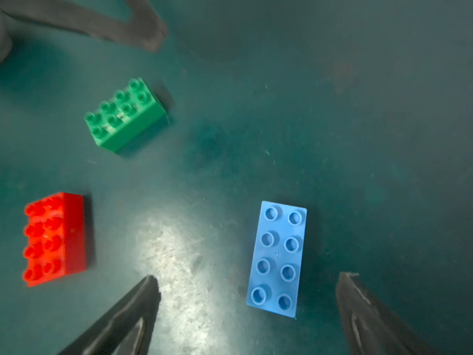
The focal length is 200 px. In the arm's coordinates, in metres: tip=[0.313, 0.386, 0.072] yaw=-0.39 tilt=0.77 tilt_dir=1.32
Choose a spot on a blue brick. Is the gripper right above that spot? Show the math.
Blue brick: at (277, 258)
Going straight down, the gripper lands at: (249, 275)
Offset right in the picture ≈ 0.020 m
Offset up in the picture ≈ 0.010 m
Picture right, in the arm's axes = (cos(yaw), sin(yaw)) = (cos(-0.39), sin(-0.39)) = (0.925, -0.380)
Picture up, in the arm's axes = (-sin(yaw), cos(yaw)) = (0.380, 0.925)
Move = offset right · picture right + offset up · picture up = 0.020 · (0.925, -0.380) + 0.010 · (0.380, 0.925) = (0.022, 0.002) m
Target = tip + move = (0.313, 0.386) + (0.022, 0.002) = (0.335, 0.388) m
Distance to move = √(0.022² + 0.002²) = 0.022 m
Lined up (within 0.02 m)? 0.022 ≥ 0.02, so no
